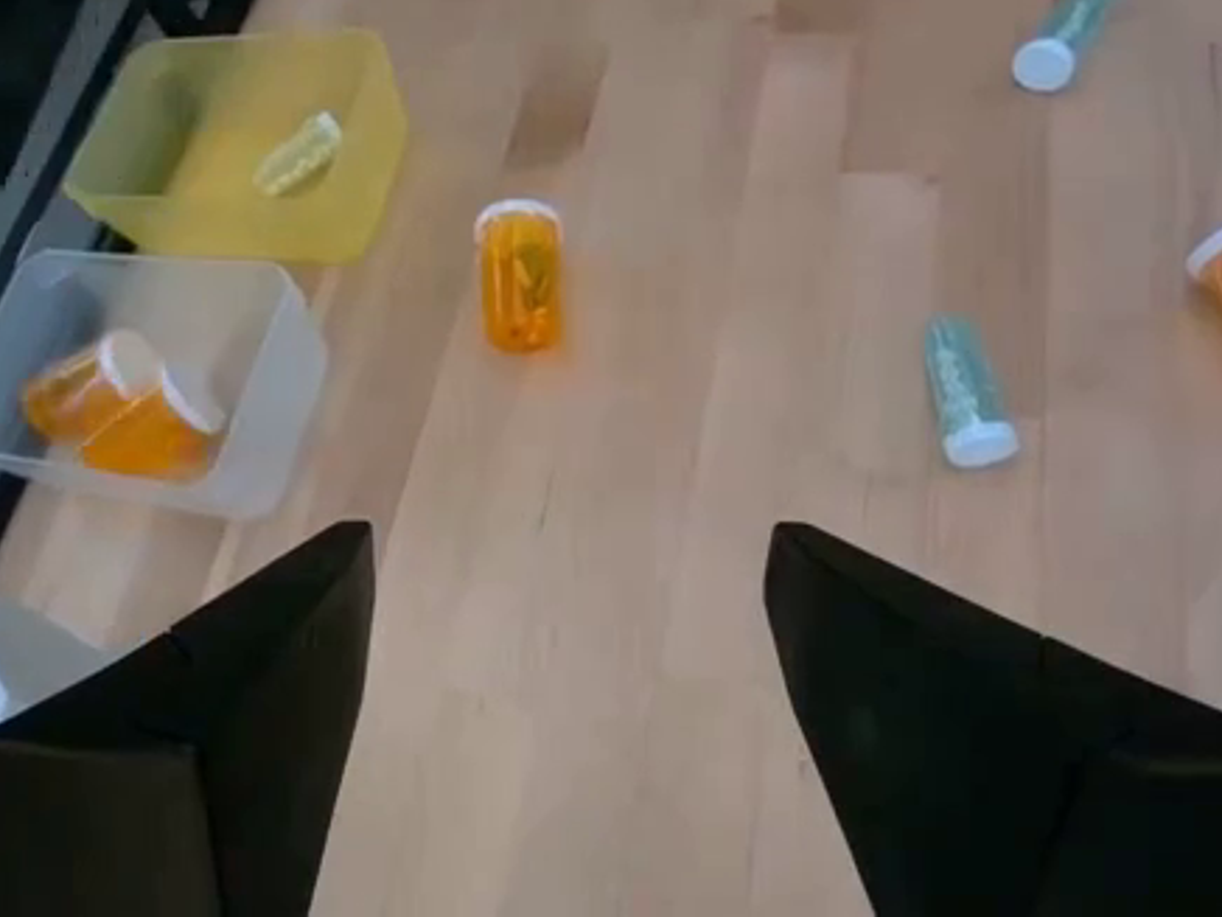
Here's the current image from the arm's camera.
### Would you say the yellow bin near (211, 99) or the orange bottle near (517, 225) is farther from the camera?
The yellow bin.

